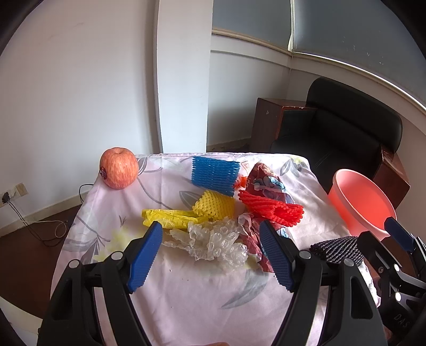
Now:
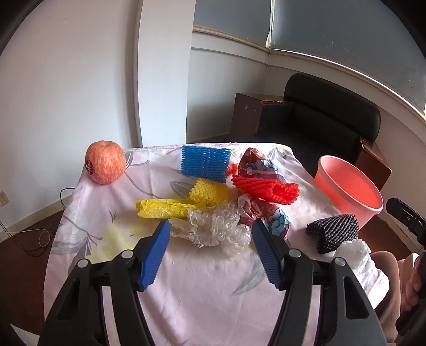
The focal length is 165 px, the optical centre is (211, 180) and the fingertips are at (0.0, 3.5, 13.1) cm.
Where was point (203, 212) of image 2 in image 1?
[203, 226]
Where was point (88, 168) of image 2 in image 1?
[102, 173]
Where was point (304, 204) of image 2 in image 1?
[313, 222]
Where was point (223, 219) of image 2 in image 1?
[221, 236]
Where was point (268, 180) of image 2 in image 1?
[270, 201]
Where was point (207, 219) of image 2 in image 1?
[205, 234]
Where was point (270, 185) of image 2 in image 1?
[271, 206]
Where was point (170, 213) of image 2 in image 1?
[173, 224]
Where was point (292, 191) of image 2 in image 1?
[296, 213]
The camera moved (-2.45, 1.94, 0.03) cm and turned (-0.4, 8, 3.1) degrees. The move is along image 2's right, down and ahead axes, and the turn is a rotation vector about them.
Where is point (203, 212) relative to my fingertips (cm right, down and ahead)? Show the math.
Same point in image 1: (203, 226)
Lens distortion: small
Corrected for the turn = (203, 226) rotated by (0.4, -8, -3.1) degrees = (182, 226)
Parallax in x = 182 - 203 = -21 px
Pixels from centre = 182 - 211 = -29 px
Depth = (focal length * move right - pixels from centre * move ahead) / parallax = (165 * (-2.45) - (-29) * 0.03) / (-21) = (-404.25 - (-0.87)) / (-21) = -403.38 / (-21) = 19.2 cm
Right of the camera = (x - centre x) * depth / focal length = (203 - 211) * 19.2 / 165 = -0.9 cm
Down from the camera = (y - centre y) * depth / focal length = (212 - 180) * 19.2 / 165 = 3.7 cm
From the fingertips = (right, down, depth) - fingertips = (-0.9, 3.7, 19.2) - (0.0, 3.5, 13.1) = (-0.9, 0.2, 6.1) cm
If I closed now, would that point be between the fingertips? no
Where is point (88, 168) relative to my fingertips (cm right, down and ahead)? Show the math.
Same point in image 1: (102, 173)
Lens distortion: too large to triangulate
Depth ≈ 22.8 cm
Right of the camera ≈ -21.4 cm
Down from the camera ≈ -2.2 cm
From the fingertips = (right, down, depth) - fingertips = (-21.4, -2.2, 22.8) - (0.0, 3.5, 13.1) = (-21.4, -5.7, 9.7) cm
If I closed now, would that point be between the fingertips? no
